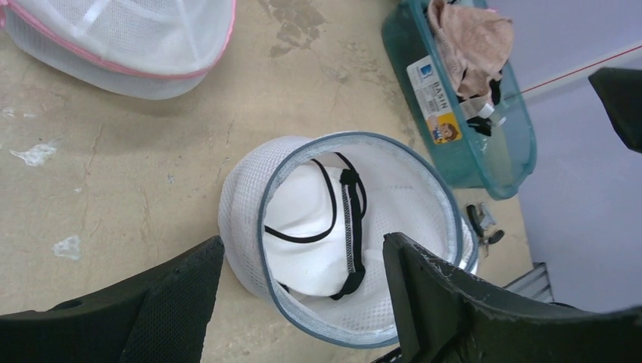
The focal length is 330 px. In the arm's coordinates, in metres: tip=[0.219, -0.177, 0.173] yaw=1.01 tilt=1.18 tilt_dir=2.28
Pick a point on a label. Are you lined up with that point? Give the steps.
Label: at (435, 107)
Going straight down, the gripper lands at: (262, 244)
Offset right in the picture ≈ 0.296 m
Offset up in the picture ≈ 0.212 m
Picture right, in the arm's axes = (cos(yaw), sin(yaw)) = (cos(1.01), sin(1.01)) = (0.532, 0.847)
Picture up, in the arm's axes = (-sin(yaw), cos(yaw)) = (-0.847, 0.532)
Move = offset right × picture right + offset up × picture up = 0.296 × (0.532, 0.847) + 0.212 × (-0.847, 0.532) = (-0.022, 0.363) m
Target = tip + move = (0.219, -0.177) + (-0.022, 0.363) = (0.197, 0.186) m
Length of the move = √((-0.022)² + 0.363²) = 0.364 m
Lined up (within 0.02 m)? 0.364 ≥ 0.02, so no
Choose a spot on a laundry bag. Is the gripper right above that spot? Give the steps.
Laundry bag: at (141, 47)
Going straight down, the gripper lands at: (262, 244)
Offset right in the picture ≈ -0.074 m
Offset up in the picture ≈ 0.114 m
Picture right, in the arm's axes = (cos(yaw), sin(yaw)) = (cos(1.01), sin(1.01)) = (0.532, 0.847)
Picture up, in the arm's axes = (-sin(yaw), cos(yaw)) = (-0.847, 0.532)
Move = offset right × picture right + offset up × picture up = -0.074 × (0.532, 0.847) + 0.114 × (-0.847, 0.532) = (-0.136, -0.002) m
Target = tip + move = (0.219, -0.177) + (-0.136, -0.002) = (0.083, -0.179) m
Length of the move = √((-0.136)² + (-0.002)²) = 0.136 m
Lined up (within 0.02 m)? 0.136 ≥ 0.02, so no
